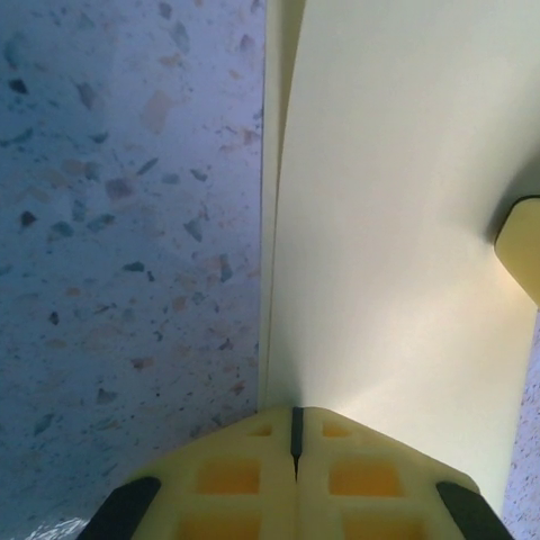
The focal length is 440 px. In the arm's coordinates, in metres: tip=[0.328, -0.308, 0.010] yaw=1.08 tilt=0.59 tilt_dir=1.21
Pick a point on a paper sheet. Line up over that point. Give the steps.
Paper sheet: at (438, 109)
Going straight down, the gripper lands at: (292, 425)
Error right in the picture ≈ 0.033 m
Error up in the picture ≈ 0.063 m
Picture right, in the arm's axes = (cos(yaw), sin(yaw)) = (cos(1.08), sin(1.08)) = (0.471, 0.882)
Picture up, in the arm's axes = (-sin(yaw), cos(yaw)) = (-0.882, 0.471)
Move = error right × picture right + error up × picture up = 0.033 × (0.471, 0.882) + 0.063 × (-0.882, 0.471) = (-0.040, 0.059) m
Goal = tip + move = (0.328, -0.308) + (-0.040, 0.059) = (0.288, -0.249) m
Distance to move = √((-0.040)² + 0.059²) = 0.071 m
Lined up to begin with (within 0.02 m)? 0.071 ≥ 0.02, so no
